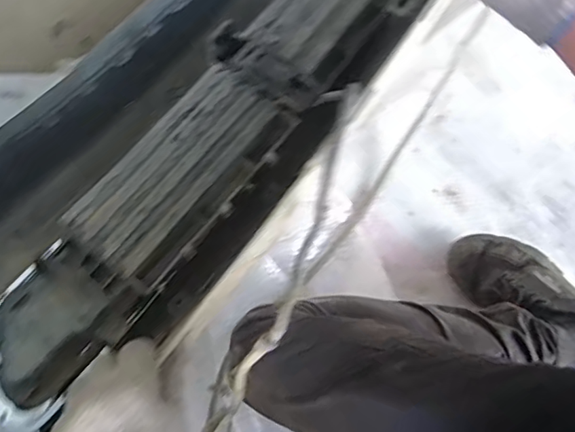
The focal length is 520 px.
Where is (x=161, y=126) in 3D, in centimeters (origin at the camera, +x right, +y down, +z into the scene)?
(-17.4, -12.4, 69.4)

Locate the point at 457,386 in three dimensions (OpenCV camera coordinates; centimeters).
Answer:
(14.8, 14.8, 50.0)

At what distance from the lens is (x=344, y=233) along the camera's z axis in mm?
851

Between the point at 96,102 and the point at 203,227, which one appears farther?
the point at 96,102

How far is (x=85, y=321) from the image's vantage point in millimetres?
614

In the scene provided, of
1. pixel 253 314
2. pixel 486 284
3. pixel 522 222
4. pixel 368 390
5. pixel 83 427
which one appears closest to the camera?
pixel 83 427

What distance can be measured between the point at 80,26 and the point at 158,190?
51.8 cm

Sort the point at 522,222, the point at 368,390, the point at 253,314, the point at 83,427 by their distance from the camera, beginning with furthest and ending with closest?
the point at 522,222, the point at 253,314, the point at 368,390, the point at 83,427

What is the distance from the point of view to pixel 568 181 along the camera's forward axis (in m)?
0.922

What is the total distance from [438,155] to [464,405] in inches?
20.67

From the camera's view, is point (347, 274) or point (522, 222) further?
point (522, 222)

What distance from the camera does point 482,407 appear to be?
19.24 inches

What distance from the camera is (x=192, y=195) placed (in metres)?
0.659

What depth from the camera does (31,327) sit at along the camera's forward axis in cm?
59.0

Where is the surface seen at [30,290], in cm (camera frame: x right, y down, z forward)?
(-33.8, 9.8, 65.9)

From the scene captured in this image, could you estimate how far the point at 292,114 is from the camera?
0.695 meters

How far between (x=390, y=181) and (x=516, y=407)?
47.9 centimetres

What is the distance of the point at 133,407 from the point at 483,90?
856mm

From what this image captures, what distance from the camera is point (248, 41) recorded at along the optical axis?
28.05 inches

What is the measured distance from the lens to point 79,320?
61.6 centimetres

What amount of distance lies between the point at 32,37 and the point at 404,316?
33.06 inches

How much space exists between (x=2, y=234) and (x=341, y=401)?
52.8cm

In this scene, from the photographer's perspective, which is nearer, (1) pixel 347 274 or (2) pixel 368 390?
(2) pixel 368 390
